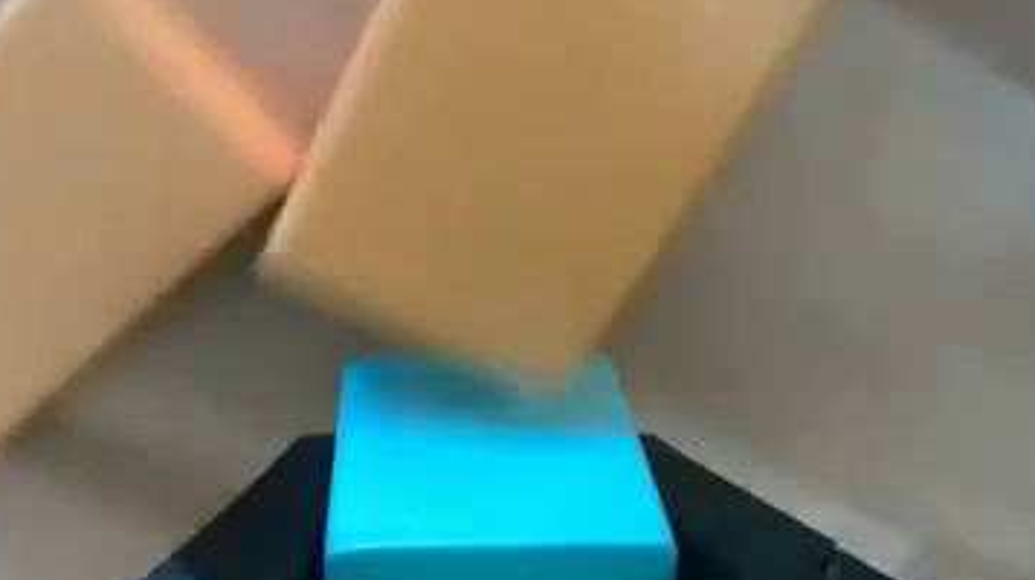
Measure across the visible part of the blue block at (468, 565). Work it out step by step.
Real size ≈ 2.9 cm
Edge pixels: (326, 565), (674, 565)
Apparent size = 674 - 326 = 348 px
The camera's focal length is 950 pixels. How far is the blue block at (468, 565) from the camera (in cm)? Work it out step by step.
Distance from the camera = focal length * real size / apparent size = 950 * 2.9 / 348 = 7.9 cm
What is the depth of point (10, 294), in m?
0.103
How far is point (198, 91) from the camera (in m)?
0.093
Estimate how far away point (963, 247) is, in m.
0.113
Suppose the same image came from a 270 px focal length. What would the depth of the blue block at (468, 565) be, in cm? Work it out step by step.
Distance from the camera = focal length * real size / apparent size = 270 * 2.9 / 348 = 2.2 cm
